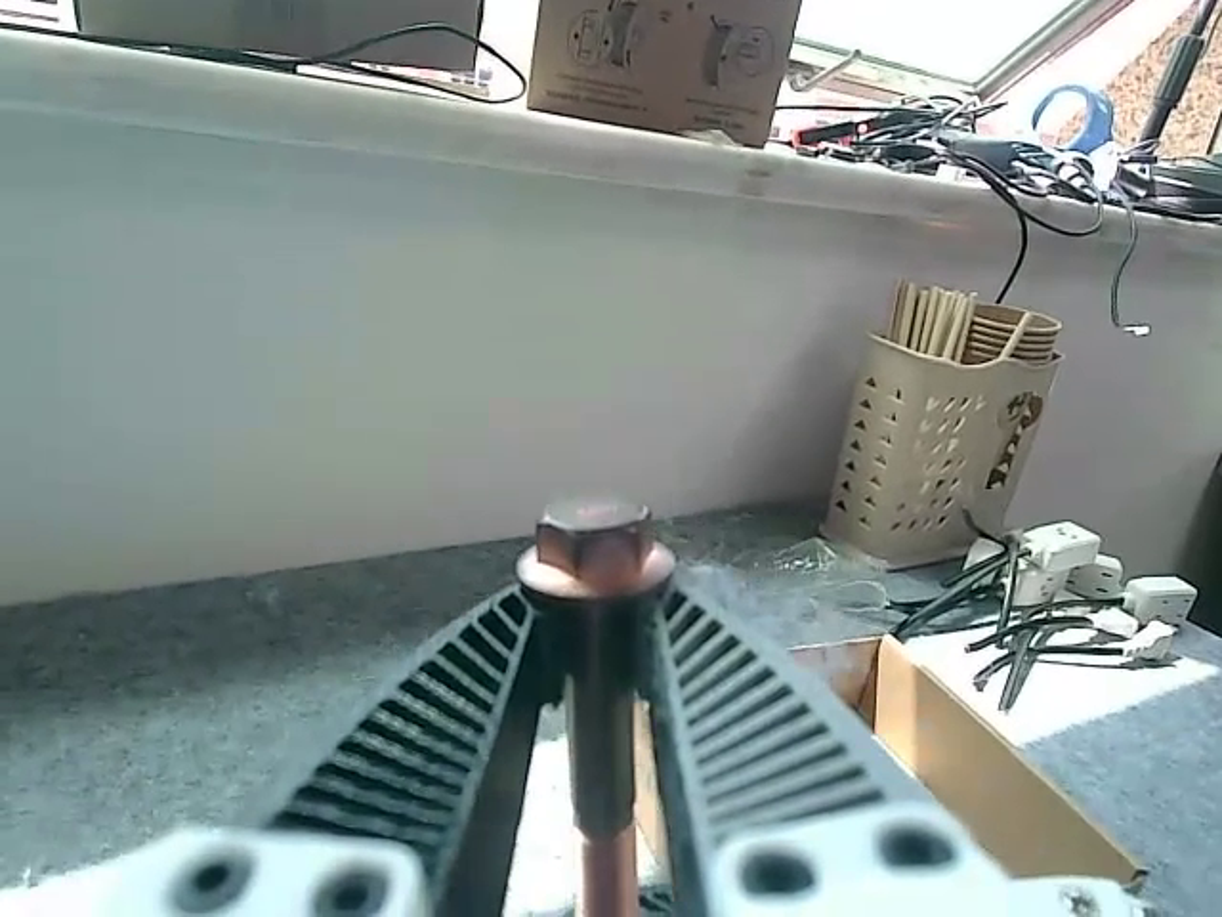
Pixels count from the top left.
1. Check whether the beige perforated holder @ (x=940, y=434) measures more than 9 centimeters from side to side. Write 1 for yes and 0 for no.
1
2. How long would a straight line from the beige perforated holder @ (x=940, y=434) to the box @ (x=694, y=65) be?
approx. 30.4 centimeters
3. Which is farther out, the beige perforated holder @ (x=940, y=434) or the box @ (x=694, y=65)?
the beige perforated holder
